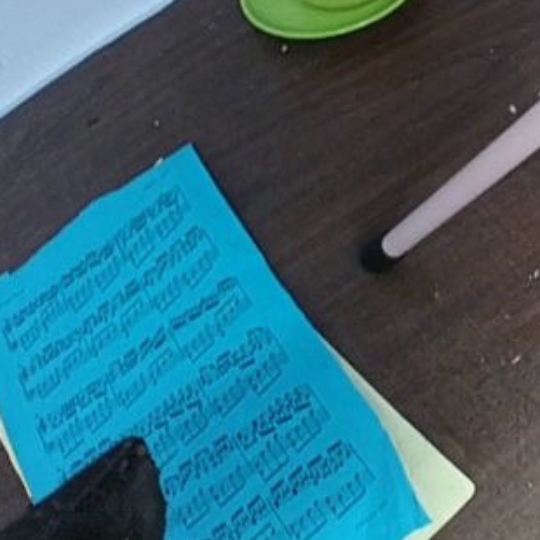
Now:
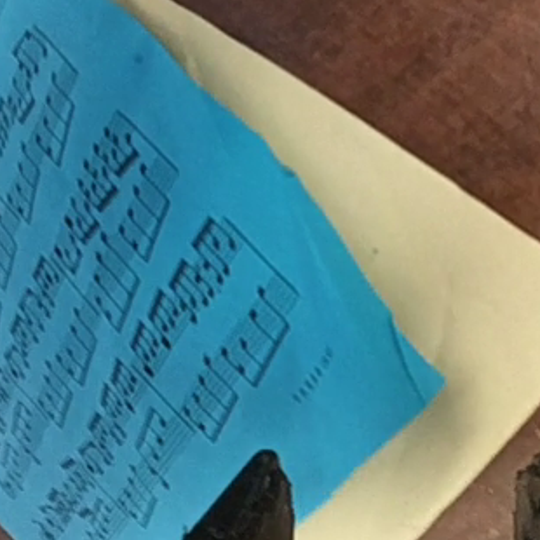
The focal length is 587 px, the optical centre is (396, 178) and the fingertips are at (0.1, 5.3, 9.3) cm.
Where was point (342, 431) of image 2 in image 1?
out of view
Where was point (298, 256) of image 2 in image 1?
[381, 463]
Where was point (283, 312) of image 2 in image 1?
[364, 485]
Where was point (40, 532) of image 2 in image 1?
out of view
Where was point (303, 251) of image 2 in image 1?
[384, 461]
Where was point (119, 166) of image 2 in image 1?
[297, 407]
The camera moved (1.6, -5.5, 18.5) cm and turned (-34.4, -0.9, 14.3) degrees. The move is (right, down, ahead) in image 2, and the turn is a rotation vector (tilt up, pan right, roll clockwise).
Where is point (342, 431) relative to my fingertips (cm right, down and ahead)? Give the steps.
In image 1: out of view, so can't triangulate
Depth ≈ 12.5 cm
Right of the camera ≈ -1.2 cm
Down from the camera ≈ 5.8 cm
From the fingertips = (right, down, depth) - fingertips = (-1.2, 5.8, 12.5) - (0.1, 5.3, 9.3) = (-1.3, 0.5, 3.2) cm
Between the fingers? no
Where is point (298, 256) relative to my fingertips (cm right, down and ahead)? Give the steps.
In image 1: (381, 463)
Lens distortion: too large to triangulate
Depth ≈ 12.2 cm
Right of the camera = (x - centre x) · depth / focal length = (298 - 396) · 12.2 / 587 = -2.0 cm
Down from the camera = (y - centre y) · depth / focal length = (256 - 178) · 12.2 / 587 = 1.6 cm
From the fingertips = (right, down, depth) - fingertips = (-2.0, 1.6, 12.2) - (0.1, 5.3, 9.3) = (-2.1, -3.7, 2.9) cm
Between the fingers? no
